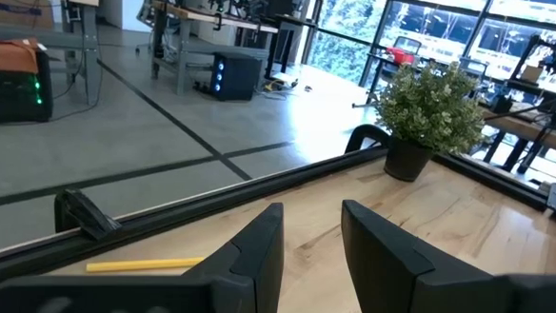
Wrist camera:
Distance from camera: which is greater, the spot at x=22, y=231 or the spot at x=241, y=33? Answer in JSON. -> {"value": "spot at x=241, y=33"}
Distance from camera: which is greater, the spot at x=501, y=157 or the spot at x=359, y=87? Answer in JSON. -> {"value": "spot at x=359, y=87"}
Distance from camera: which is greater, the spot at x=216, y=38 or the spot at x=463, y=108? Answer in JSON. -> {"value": "spot at x=216, y=38"}
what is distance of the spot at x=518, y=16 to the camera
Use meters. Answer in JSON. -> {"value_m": 3.39}
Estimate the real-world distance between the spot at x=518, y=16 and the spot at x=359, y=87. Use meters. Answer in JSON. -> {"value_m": 1.94}
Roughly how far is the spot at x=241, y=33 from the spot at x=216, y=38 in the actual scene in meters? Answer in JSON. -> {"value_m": 0.28}
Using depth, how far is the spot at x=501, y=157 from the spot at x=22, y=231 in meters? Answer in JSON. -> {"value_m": 3.41}
